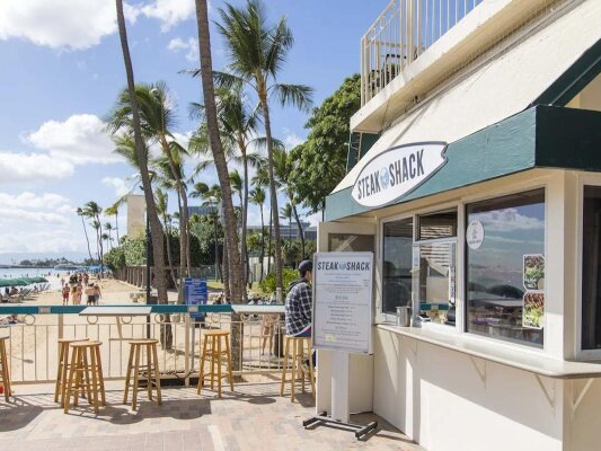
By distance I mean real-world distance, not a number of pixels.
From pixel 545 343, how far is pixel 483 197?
52.3 inches

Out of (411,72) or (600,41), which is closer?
(600,41)

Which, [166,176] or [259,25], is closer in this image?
[259,25]

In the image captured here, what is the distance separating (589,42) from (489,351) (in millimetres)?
2224

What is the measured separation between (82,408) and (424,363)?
4180 millimetres

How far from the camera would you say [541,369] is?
131 inches

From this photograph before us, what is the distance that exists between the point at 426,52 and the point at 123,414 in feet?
17.8

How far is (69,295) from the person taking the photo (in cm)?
3470

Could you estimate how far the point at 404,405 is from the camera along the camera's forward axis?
5852mm

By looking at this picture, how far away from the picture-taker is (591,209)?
3.69 m

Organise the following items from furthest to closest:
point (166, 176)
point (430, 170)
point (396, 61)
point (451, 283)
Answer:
point (166, 176), point (396, 61), point (451, 283), point (430, 170)

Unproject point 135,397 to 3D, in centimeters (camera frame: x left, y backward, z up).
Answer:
(201, -664, -210)

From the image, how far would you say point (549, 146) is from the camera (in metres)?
3.21

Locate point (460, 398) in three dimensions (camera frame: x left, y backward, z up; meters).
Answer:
(-1.40, -4.75, -1.52)

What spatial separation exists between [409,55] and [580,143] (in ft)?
12.5

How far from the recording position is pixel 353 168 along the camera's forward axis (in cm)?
764

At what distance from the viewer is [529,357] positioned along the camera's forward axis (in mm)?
3709

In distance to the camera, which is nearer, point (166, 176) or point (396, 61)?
point (396, 61)

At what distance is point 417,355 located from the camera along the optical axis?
559cm

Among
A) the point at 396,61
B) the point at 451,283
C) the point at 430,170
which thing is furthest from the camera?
the point at 396,61

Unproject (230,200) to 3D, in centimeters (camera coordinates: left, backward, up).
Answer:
(129, -1007, 47)

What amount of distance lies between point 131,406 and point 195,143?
18.7 m

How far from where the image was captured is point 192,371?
8.05 m
